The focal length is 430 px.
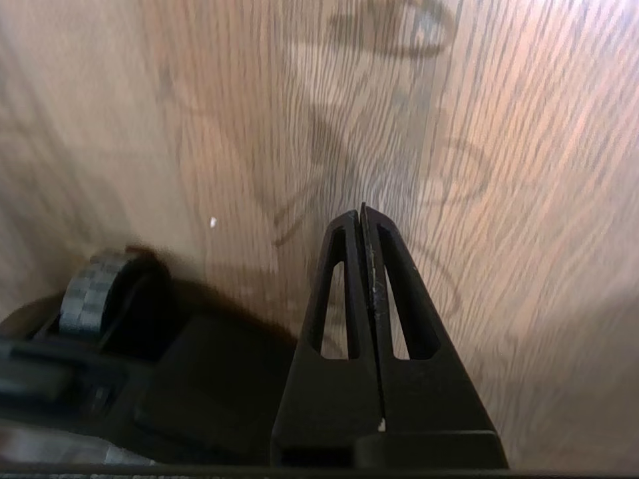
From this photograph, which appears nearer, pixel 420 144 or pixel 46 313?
pixel 420 144

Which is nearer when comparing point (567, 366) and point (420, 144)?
point (420, 144)

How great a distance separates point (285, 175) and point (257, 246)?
107mm

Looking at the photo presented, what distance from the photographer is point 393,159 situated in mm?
400

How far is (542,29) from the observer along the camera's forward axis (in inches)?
12.20

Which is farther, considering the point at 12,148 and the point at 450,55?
the point at 12,148

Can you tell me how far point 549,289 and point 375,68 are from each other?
30.9 centimetres

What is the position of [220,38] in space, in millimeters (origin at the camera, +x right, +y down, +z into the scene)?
(-83, -170, 359)

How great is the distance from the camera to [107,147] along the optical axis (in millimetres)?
455

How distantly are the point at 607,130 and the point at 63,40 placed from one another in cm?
48.0

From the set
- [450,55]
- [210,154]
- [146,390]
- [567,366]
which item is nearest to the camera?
[450,55]

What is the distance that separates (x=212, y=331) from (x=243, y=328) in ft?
0.170

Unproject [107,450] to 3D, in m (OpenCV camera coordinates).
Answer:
(-0.172, 0.171, 0.347)

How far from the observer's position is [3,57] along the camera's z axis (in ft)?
1.342

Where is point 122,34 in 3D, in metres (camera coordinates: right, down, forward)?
(-0.173, -0.179, 0.373)

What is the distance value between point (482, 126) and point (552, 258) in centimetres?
17.3

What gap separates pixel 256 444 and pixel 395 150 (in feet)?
1.030

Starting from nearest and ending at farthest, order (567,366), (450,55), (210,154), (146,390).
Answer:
1. (450,55)
2. (146,390)
3. (210,154)
4. (567,366)

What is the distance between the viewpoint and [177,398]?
388mm

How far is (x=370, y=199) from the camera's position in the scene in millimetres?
434

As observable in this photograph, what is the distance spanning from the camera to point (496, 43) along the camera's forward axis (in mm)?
322

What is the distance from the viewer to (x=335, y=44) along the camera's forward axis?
1.132ft

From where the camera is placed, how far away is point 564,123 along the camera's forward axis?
0.351m
